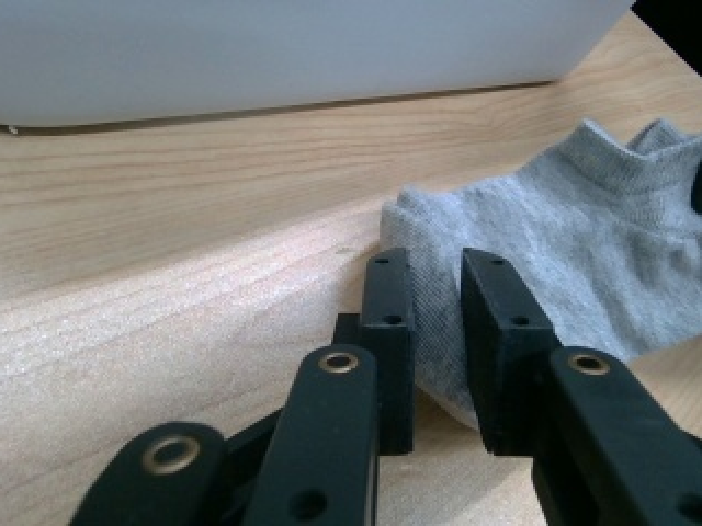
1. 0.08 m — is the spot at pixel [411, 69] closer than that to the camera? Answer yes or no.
no
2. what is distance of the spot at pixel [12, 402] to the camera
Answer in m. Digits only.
0.091
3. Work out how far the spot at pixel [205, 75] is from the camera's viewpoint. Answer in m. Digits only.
0.131
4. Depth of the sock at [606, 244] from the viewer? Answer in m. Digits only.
0.146
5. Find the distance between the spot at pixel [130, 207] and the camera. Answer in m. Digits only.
0.122
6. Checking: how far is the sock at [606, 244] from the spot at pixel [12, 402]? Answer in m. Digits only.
0.156
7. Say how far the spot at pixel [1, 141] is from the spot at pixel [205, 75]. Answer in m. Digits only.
0.050
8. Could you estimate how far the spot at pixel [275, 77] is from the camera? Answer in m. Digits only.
0.145
